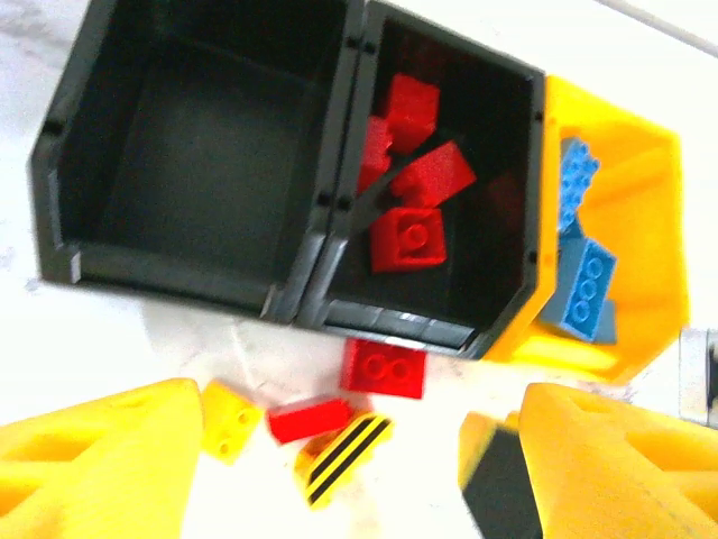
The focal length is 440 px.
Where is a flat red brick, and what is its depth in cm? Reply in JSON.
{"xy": [309, 419], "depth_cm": 23.1}
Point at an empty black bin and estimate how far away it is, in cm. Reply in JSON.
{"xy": [202, 147], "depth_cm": 26.9}
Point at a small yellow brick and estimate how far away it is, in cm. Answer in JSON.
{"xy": [229, 417], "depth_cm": 21.9}
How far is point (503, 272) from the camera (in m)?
0.257
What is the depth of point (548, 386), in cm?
8.5
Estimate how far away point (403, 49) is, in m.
0.259
